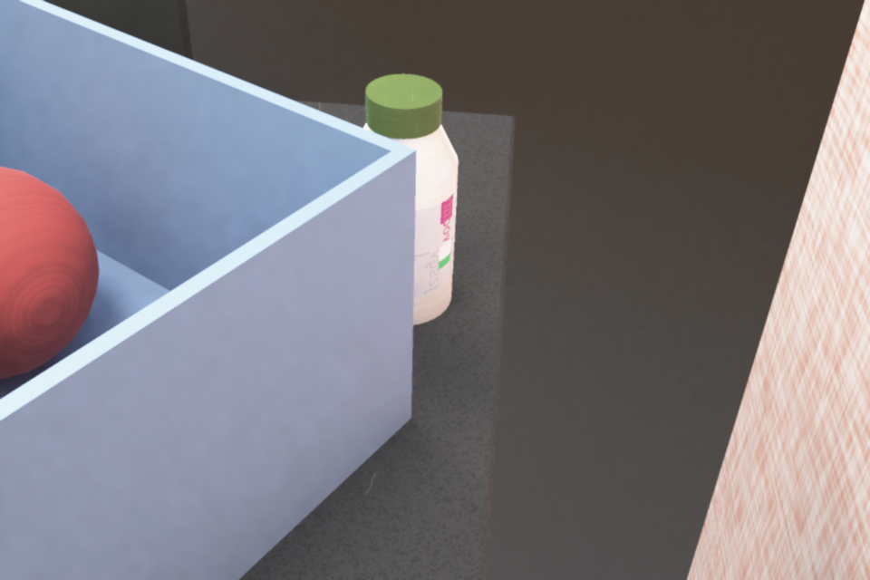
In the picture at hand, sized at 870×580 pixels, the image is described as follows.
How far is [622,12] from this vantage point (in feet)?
8.290

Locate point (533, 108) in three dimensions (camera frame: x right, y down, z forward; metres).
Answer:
(0.209, -0.386, 2.098)

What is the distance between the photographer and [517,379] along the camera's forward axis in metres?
1.433

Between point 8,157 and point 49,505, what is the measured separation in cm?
28.1

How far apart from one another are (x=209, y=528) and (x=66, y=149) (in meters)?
0.211

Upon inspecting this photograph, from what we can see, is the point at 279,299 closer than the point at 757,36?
Yes

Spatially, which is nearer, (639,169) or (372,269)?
(372,269)

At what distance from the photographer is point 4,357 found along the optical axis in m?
0.360

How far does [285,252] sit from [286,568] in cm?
11.6

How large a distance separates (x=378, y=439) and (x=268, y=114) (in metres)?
0.125

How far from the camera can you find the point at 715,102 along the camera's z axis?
2143 millimetres

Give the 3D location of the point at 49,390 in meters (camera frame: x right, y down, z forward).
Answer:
(-0.087, 0.023, 0.223)

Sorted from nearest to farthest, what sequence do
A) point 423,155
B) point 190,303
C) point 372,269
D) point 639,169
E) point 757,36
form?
point 190,303
point 372,269
point 423,155
point 639,169
point 757,36

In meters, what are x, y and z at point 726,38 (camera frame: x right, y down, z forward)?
(0.713, -0.616, 2.416)

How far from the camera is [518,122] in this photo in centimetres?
204.5

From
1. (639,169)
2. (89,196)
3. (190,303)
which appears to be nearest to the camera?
(190,303)

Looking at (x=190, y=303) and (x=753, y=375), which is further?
(x=753, y=375)

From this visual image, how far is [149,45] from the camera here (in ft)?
1.204

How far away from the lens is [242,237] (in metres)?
0.385

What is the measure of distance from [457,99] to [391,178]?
1853 millimetres

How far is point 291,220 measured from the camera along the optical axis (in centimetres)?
27.9

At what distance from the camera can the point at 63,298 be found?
36.6 centimetres

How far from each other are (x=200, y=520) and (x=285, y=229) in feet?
0.301
